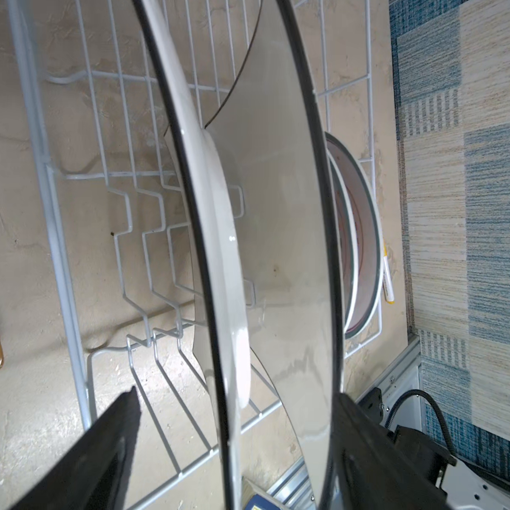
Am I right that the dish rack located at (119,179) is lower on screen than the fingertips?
No.
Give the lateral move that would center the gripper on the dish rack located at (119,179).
Left: 0.107 m.
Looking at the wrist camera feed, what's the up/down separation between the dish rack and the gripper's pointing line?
Up: 0.019 m.
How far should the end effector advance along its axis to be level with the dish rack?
Roughly 0.212 m.
